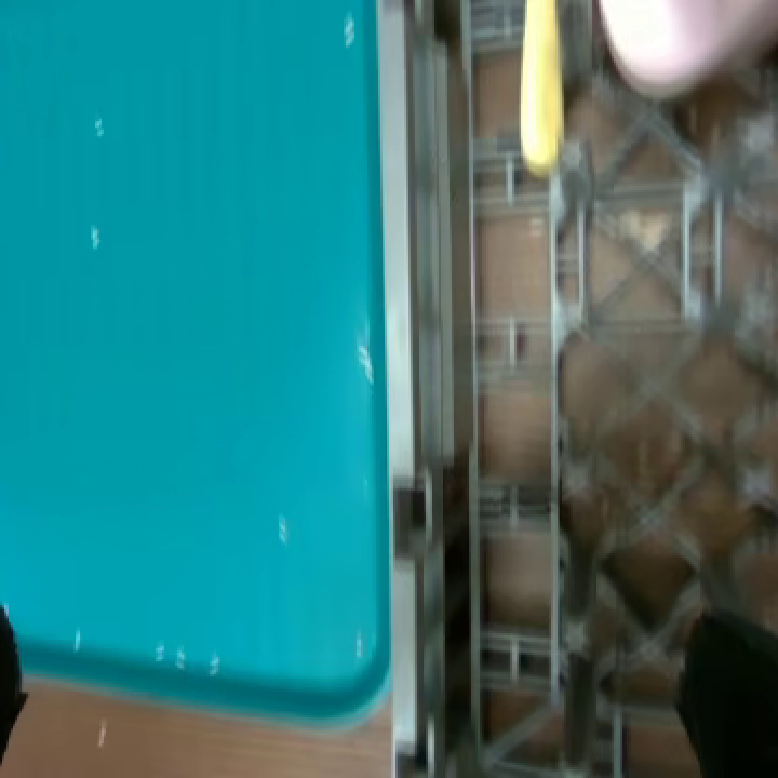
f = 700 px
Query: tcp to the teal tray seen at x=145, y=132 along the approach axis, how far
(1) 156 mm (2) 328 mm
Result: 2
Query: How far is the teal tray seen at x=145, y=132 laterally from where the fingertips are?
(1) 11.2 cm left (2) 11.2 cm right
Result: 1
